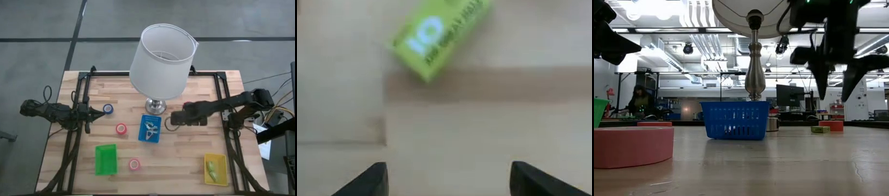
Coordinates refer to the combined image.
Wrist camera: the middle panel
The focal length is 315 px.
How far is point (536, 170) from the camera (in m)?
0.100
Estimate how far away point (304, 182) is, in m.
0.198
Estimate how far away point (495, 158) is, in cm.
19.5
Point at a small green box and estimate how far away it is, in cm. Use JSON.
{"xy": [440, 23], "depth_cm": 16.0}
